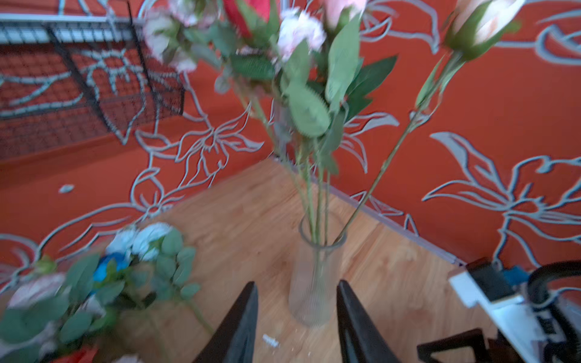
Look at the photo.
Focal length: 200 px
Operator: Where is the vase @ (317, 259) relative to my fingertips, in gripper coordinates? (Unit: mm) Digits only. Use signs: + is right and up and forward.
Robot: (34, -138, 142)
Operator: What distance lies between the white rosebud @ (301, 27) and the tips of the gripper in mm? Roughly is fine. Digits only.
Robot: 234
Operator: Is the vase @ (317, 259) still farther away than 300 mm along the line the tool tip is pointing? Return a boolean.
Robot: False
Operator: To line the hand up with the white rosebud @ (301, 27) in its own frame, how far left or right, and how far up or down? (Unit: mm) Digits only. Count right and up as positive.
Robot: (10, 122)
